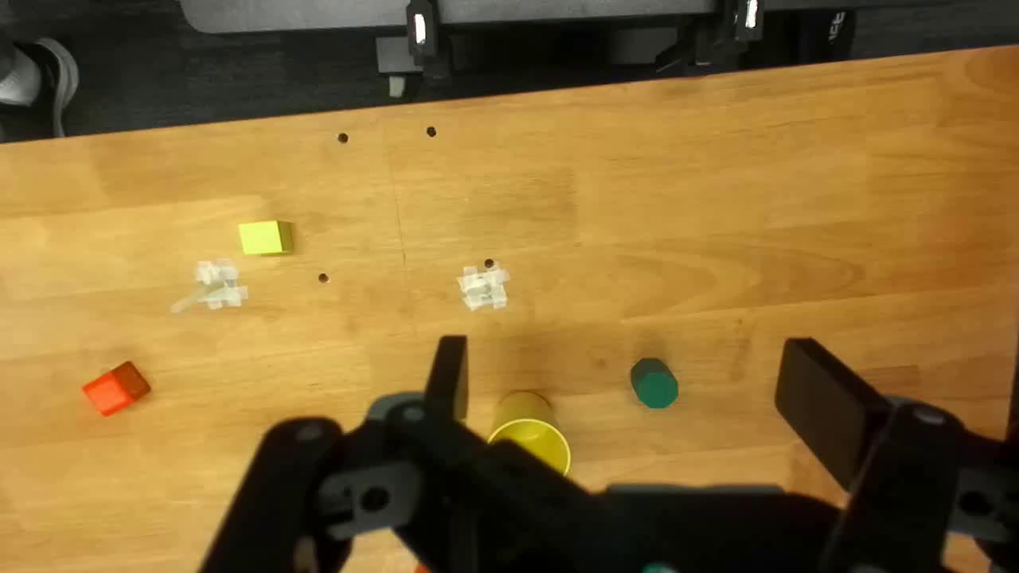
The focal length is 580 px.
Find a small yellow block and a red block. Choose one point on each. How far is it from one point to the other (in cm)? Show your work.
Small yellow block: at (267, 239), depth: about 52.0 cm
Red block: at (118, 387), depth: about 55.3 cm
Difference in the image plane: about 20.6 cm
Depth difference = 55.3 - 52.0 = 3.3 cm
Distance = sqrt(difference in the image plane^2 + depth difference^2) = sqrt(20.6^2 + 3.3^2) = 20.9 cm
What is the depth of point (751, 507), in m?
0.092
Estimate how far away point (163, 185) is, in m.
0.536
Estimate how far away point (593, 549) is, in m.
0.073
